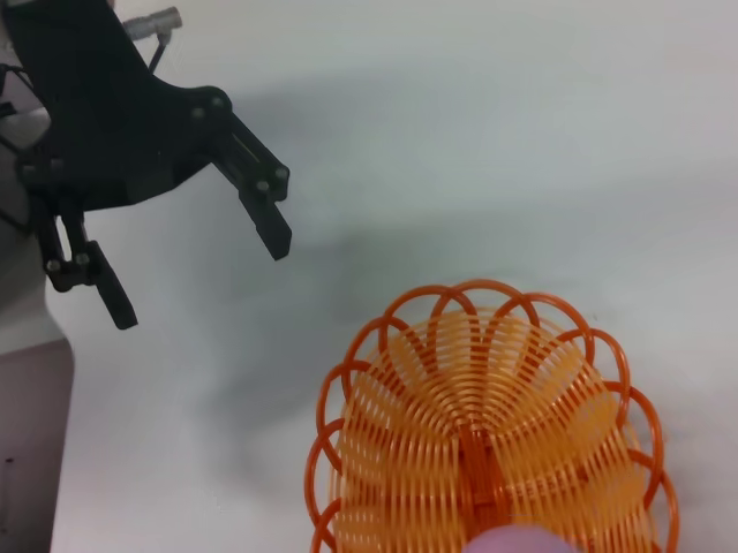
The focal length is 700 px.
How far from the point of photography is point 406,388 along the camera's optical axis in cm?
29.5

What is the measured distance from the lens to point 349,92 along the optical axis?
45.5 cm

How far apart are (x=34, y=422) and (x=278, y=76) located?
442 mm

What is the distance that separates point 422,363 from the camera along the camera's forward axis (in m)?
0.30

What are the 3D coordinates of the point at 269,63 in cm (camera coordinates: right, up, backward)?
(-7.5, 14.9, -48.9)

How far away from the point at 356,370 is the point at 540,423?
77mm

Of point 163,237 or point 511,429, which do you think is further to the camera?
point 163,237

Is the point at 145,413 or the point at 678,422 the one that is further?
the point at 145,413

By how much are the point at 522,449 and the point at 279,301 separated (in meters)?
0.14

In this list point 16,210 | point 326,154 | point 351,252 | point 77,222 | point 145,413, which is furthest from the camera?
point 16,210

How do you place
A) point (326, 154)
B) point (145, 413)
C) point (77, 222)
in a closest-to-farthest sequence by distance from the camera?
point (77, 222) → point (145, 413) → point (326, 154)

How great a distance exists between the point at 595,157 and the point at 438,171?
8.6cm

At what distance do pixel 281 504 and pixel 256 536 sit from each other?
0.02 m

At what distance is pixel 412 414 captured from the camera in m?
0.29

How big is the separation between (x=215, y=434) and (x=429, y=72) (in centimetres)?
26.9

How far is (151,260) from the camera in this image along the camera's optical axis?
39.0cm

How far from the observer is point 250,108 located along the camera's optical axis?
1.513ft

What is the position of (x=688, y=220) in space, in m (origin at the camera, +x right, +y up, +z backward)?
(0.155, 0.029, -0.350)

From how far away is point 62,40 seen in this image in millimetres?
229

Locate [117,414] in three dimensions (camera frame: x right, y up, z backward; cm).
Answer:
(-12.2, -6.4, -33.3)

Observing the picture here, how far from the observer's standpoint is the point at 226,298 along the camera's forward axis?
365 mm

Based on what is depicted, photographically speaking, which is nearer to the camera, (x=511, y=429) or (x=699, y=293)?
(x=511, y=429)

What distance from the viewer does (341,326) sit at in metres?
0.34
